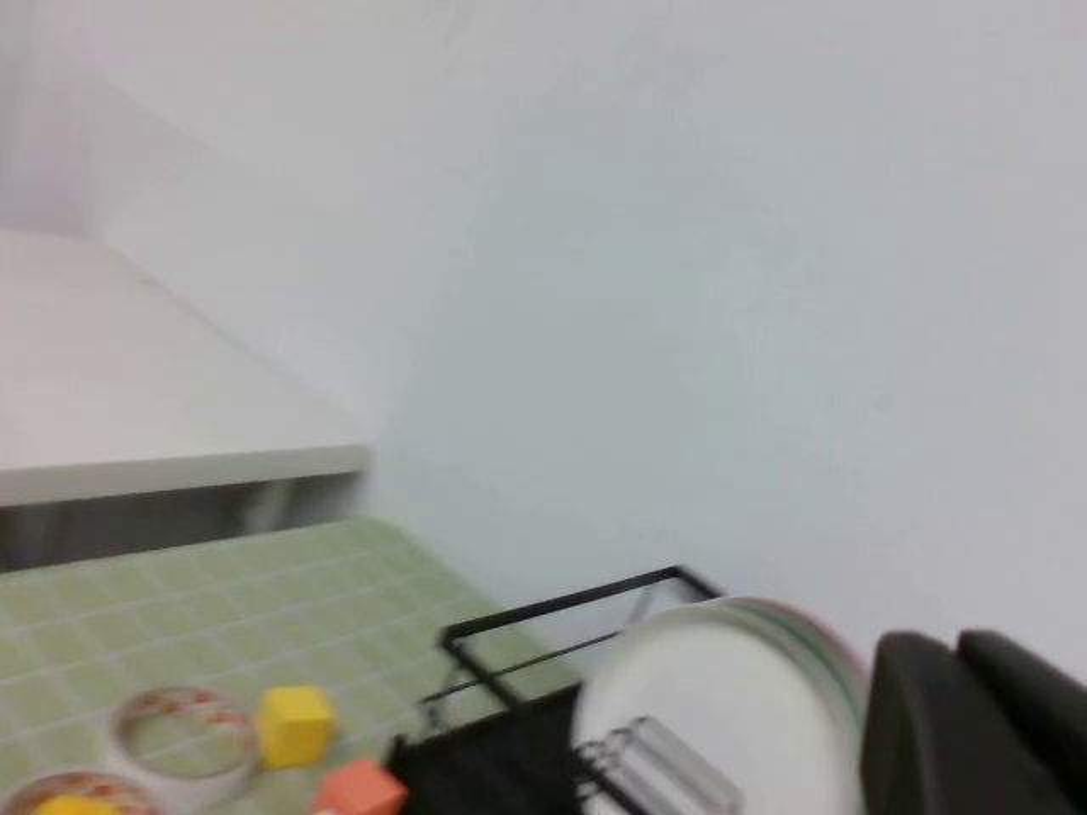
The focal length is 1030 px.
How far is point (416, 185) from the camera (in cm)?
102.4
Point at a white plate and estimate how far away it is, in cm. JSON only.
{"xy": [715, 671], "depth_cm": 67.2}
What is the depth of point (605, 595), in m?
0.77
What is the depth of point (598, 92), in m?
0.87
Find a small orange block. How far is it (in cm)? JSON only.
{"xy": [360, 788], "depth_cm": 59.1}
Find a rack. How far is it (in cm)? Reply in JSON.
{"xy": [512, 763], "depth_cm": 67.4}
